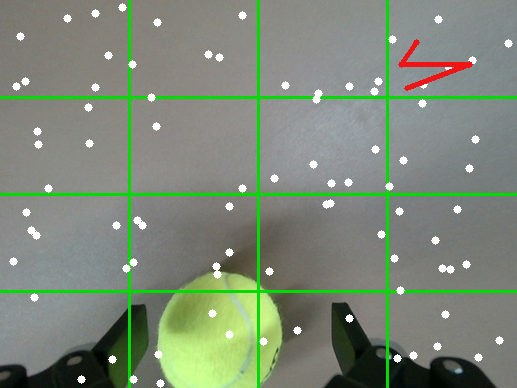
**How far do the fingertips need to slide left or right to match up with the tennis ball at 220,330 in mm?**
left: 9

